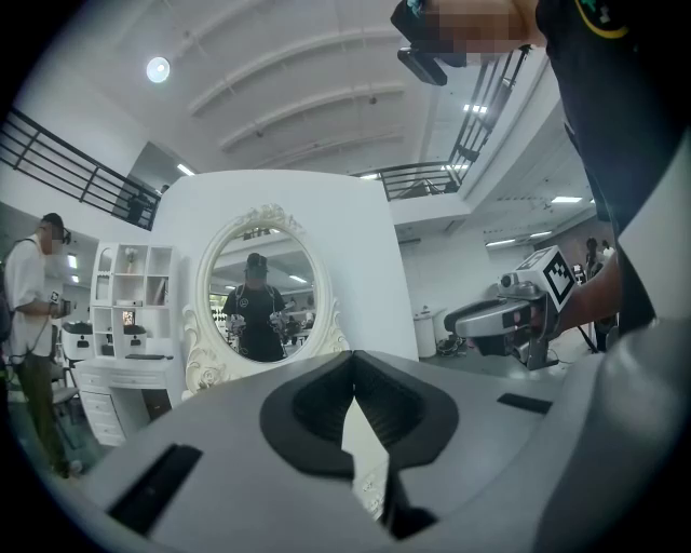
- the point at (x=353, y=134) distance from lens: 3.8m
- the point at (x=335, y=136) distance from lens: 3.8m
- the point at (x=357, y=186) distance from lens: 1.2m
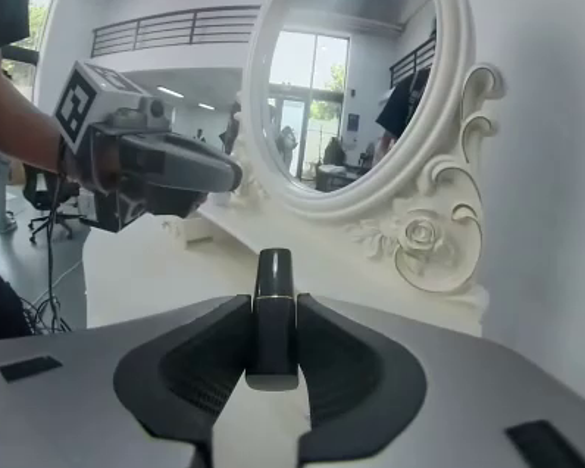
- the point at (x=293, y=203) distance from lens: 0.5m
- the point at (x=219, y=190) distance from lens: 0.2m
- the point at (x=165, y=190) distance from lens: 0.2m
